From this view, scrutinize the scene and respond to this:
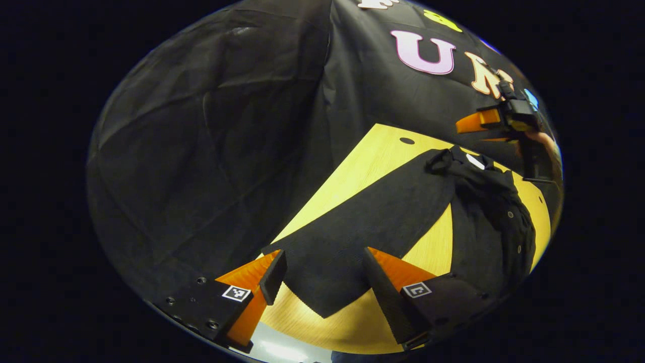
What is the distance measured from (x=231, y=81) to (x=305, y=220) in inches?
15.58

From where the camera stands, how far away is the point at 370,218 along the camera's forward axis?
0.208m

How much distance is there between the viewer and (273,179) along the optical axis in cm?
50.6

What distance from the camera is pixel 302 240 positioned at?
181 millimetres

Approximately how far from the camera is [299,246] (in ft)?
0.572

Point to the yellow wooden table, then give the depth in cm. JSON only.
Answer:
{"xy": [373, 156], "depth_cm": 35.7}

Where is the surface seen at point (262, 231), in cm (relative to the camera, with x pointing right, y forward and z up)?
(-19.6, 47.4, -17.7)

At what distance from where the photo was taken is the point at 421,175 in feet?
0.907

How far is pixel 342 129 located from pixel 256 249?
2.471 feet

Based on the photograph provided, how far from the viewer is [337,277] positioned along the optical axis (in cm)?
14.0

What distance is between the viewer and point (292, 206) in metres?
0.614

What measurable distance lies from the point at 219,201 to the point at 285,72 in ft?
1.595

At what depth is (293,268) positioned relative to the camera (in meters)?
0.148

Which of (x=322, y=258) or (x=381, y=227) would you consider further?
(x=381, y=227)

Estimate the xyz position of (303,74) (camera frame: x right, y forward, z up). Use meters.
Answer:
(-0.071, 0.473, 0.469)

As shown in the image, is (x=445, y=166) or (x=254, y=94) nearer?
(x=445, y=166)

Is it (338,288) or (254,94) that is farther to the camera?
(254,94)

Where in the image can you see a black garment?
(484, 222)

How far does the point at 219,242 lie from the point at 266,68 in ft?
1.879
